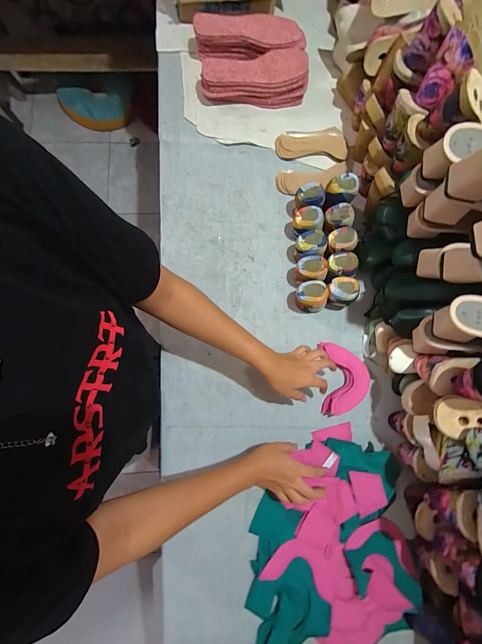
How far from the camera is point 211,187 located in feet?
2.103

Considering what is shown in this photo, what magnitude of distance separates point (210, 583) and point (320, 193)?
76.6 cm

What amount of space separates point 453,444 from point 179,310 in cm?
46.1

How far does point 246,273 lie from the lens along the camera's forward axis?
0.619 meters

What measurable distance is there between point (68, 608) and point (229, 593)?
0.359 m

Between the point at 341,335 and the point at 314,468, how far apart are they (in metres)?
0.266

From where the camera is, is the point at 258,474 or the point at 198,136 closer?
the point at 258,474

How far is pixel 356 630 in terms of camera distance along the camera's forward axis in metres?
0.493

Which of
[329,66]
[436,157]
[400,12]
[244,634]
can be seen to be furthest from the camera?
[329,66]

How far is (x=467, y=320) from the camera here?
396mm

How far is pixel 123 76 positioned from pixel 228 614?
71.90 inches

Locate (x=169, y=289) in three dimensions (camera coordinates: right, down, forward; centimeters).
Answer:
(-9.8, -4.4, 38.9)

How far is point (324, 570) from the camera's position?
1.673ft

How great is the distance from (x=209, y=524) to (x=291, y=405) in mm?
264

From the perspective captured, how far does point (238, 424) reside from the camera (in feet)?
1.839

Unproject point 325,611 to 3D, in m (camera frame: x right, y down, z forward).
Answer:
(0.147, 0.505, 0.497)

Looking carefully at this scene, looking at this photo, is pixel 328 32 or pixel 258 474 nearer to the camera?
pixel 258 474

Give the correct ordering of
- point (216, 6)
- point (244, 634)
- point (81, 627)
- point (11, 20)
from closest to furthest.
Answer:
1. point (244, 634)
2. point (216, 6)
3. point (81, 627)
4. point (11, 20)

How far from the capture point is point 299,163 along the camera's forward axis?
669 mm

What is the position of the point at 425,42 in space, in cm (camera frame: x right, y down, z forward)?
(30.0, -45.4, 46.3)

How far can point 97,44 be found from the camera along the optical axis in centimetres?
133.0

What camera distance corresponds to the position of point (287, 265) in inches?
24.84

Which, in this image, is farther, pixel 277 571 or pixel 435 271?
pixel 277 571
